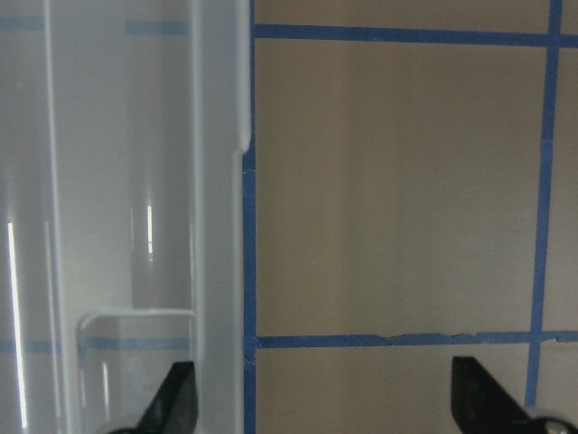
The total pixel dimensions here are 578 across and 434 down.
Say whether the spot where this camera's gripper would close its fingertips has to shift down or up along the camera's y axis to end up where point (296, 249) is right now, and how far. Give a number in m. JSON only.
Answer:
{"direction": "up", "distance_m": 0.032}

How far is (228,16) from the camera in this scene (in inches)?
12.04

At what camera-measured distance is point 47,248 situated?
319mm

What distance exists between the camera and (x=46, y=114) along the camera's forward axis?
0.307 m

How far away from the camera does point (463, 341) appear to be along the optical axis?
1.149 feet

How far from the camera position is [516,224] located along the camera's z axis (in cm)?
34.0

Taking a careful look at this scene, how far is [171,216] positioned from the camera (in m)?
0.322

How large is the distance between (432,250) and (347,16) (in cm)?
19.2

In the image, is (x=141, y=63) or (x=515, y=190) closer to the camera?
(x=141, y=63)

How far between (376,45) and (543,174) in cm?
16.9

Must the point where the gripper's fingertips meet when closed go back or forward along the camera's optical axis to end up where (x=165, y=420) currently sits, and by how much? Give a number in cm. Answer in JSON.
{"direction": "back", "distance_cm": 4.9}

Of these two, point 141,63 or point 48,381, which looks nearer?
point 141,63

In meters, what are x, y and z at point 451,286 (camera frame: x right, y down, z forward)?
(0.131, 0.056, 0.343)

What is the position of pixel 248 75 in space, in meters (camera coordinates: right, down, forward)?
(-0.031, -0.105, 0.312)

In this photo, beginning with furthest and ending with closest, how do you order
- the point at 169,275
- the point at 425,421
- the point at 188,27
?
1. the point at 425,421
2. the point at 169,275
3. the point at 188,27

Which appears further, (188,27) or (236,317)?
(236,317)

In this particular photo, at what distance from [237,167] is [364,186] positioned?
0.100 meters

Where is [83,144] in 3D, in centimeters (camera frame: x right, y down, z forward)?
(-15.4, -5.4, 31.1)

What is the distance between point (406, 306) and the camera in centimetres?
34.3

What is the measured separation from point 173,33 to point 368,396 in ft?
1.064

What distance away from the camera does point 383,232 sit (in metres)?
0.334

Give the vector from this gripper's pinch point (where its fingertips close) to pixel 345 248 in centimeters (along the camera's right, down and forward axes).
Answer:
(3.2, -3.3, 17.4)

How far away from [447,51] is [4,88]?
0.328 metres

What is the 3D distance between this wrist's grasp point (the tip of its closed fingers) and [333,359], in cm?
19.6

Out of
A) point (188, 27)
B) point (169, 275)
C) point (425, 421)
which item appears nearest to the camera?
point (188, 27)

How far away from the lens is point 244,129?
31.7 cm

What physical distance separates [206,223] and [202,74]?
0.111 metres
